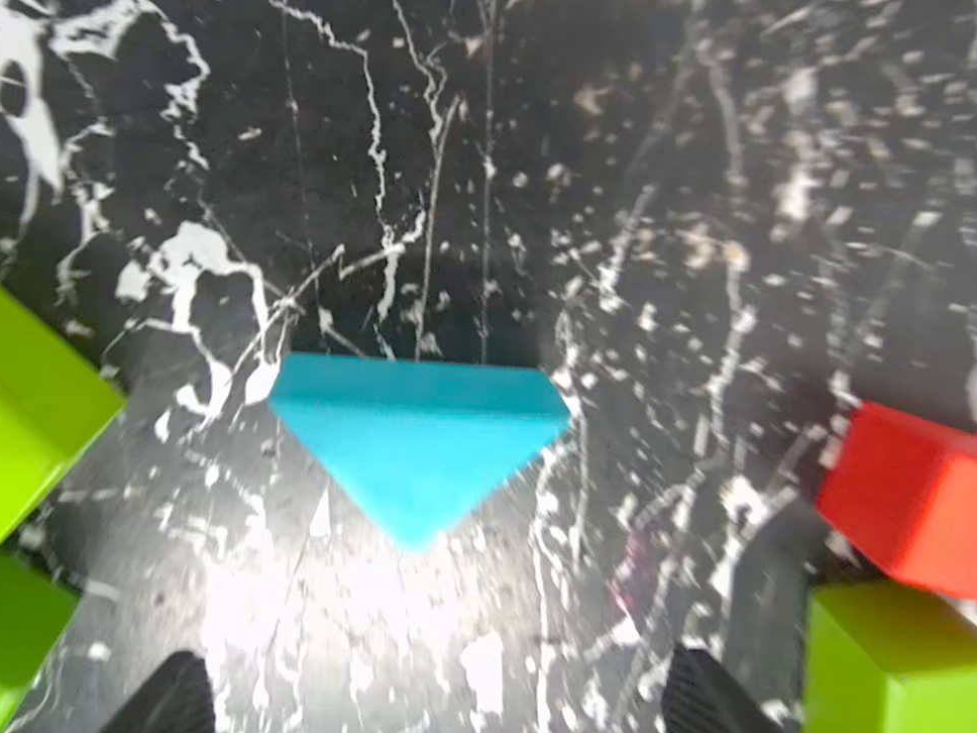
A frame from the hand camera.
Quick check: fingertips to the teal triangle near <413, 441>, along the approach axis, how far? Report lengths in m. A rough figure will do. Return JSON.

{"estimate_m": 0.03}

